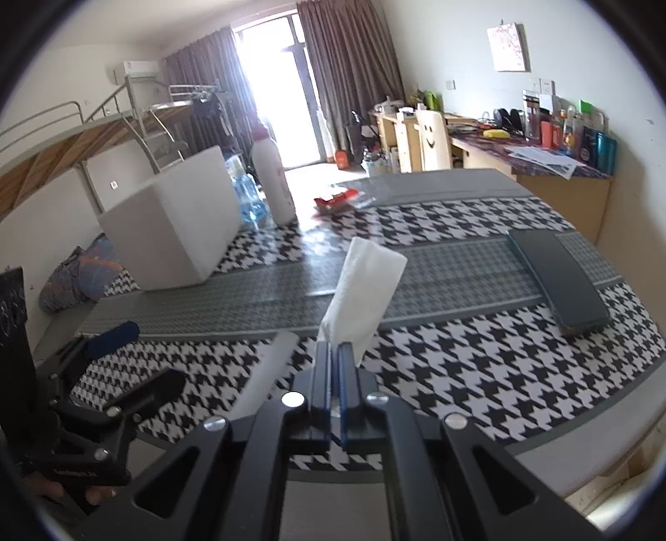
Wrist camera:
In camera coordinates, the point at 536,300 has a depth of 19.1 centimeters.
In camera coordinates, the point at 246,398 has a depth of 18.6 centimeters.
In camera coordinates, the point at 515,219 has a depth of 29.9 centimeters.
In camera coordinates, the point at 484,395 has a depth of 14.6 centimeters.
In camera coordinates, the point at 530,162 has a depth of 49.5 centimeters.
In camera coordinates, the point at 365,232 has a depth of 34.2 centimeters.
